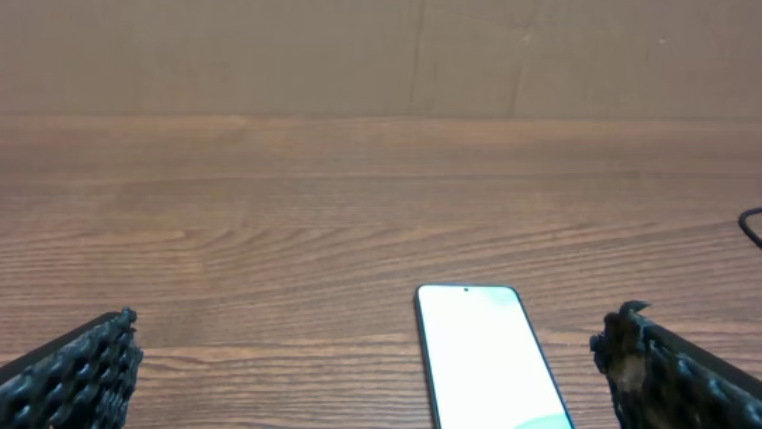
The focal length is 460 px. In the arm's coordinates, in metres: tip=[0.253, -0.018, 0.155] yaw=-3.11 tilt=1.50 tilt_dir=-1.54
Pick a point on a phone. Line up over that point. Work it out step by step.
Phone: pixel (492, 388)
Spot straight below the gripper: below the picture
Gap right in the picture ≈ 0.093 m
Gap up in the picture ≈ 0.106 m
Picture right, in the arm's axes = (cos(yaw), sin(yaw)) = (cos(-3.11), sin(-3.11)) = (-1.000, -0.032)
Picture up, in the arm's axes = (-sin(yaw), cos(yaw)) = (0.032, -1.000)
Move = gap right × picture right + gap up × picture up = 0.093 × (-1.000, -0.032) + 0.106 × (0.032, -1.000) = (-0.090, -0.109) m
New position = tip + move = (0.253, -0.018) + (-0.090, -0.109) = (0.163, -0.127) m
Distance to move = √((-0.090)² + (-0.109)²) = 0.141 m
Already lined up (within 0.02 m)? 0.141 ≥ 0.02, so no
